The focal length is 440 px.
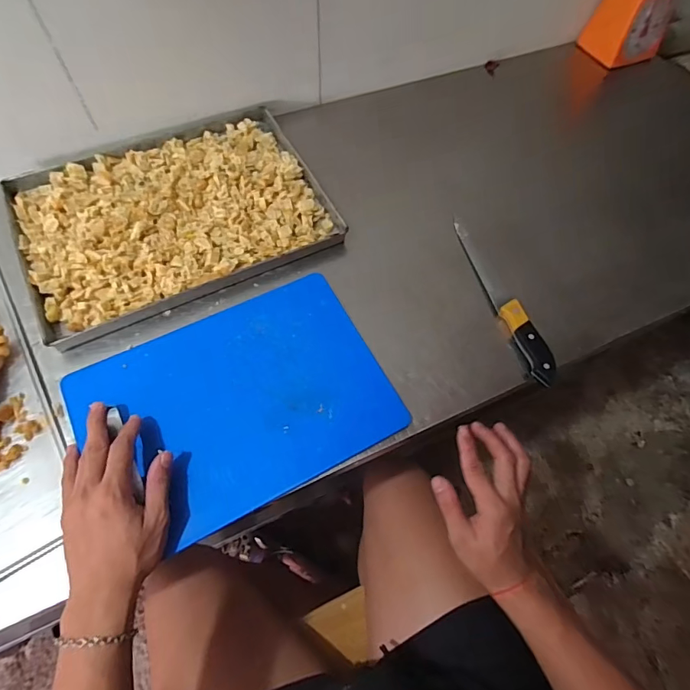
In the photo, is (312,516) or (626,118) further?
(312,516)

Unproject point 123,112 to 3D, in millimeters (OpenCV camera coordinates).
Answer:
(-330, -347, 649)

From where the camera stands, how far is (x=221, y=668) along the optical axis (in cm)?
54.8

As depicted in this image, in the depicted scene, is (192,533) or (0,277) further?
(0,277)

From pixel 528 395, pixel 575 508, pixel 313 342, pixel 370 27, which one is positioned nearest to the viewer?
pixel 313 342

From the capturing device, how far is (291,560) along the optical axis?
106.1cm

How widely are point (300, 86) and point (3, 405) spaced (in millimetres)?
633

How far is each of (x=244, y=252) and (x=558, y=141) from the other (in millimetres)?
798

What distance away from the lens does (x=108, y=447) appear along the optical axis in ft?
1.422

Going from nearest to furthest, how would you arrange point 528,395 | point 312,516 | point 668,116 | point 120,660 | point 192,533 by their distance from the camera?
point 120,660, point 192,533, point 668,116, point 312,516, point 528,395

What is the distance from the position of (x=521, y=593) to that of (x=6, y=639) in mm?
1040

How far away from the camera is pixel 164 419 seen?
0.495m

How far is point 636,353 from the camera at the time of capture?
4.718 ft

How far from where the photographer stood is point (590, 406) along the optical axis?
139.4 cm

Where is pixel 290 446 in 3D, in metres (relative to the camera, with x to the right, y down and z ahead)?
(-0.061, 0.114, 0.490)

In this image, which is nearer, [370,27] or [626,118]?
[370,27]

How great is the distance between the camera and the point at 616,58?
32.92 inches

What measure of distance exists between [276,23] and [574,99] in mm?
650

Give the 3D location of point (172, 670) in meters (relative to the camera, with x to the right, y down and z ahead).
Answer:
(-0.217, 0.410, 0.548)

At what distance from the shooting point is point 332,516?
114.5 cm

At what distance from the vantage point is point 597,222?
0.711 metres

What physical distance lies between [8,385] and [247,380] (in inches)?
10.91

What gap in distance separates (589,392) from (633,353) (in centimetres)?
21.2
